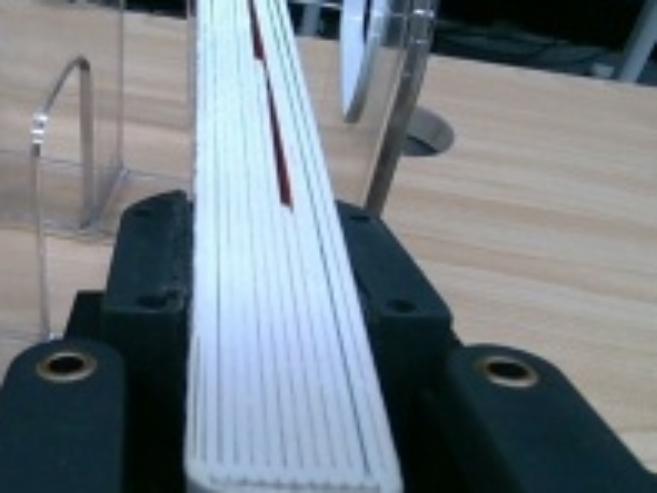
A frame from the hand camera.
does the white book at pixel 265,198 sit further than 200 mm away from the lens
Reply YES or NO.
NO
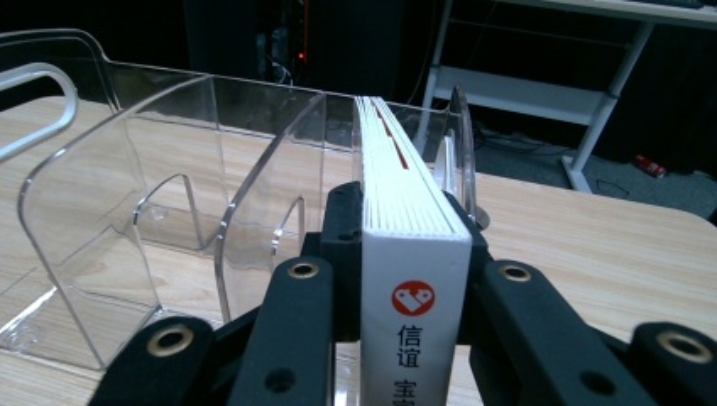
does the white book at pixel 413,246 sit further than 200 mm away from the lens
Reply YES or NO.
NO
